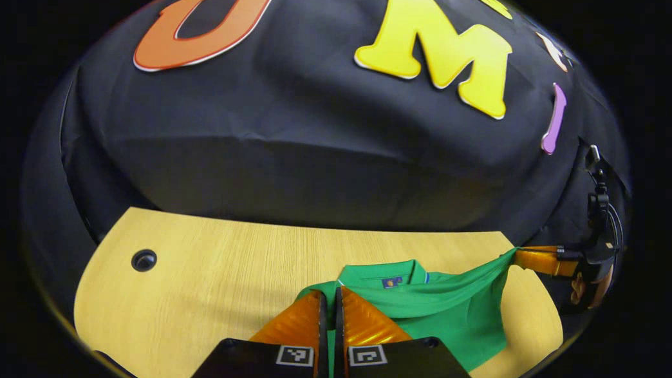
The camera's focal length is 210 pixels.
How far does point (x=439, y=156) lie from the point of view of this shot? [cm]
roughly 34.8 cm
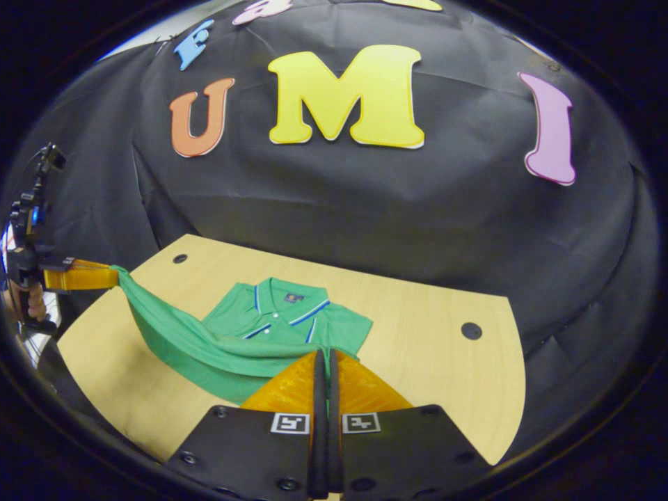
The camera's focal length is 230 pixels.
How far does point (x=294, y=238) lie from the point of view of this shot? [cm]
roughly 58.8 cm
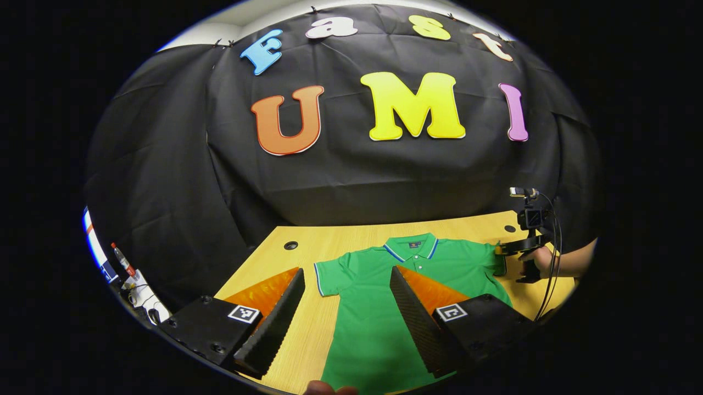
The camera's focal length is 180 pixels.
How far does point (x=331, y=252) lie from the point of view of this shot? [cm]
roughly 51.5 cm
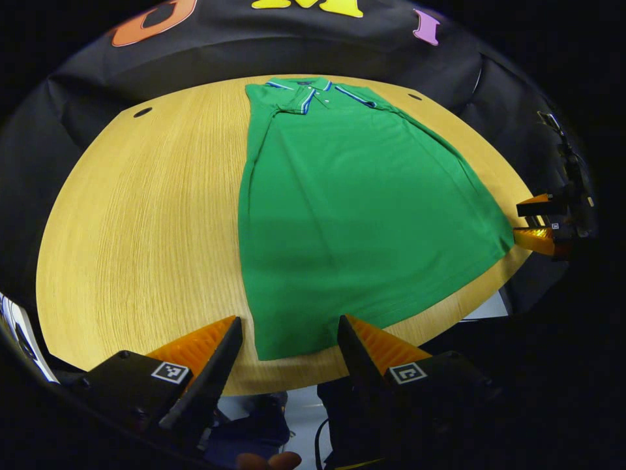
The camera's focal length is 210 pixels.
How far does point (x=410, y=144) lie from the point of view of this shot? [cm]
roughly 27.0 cm
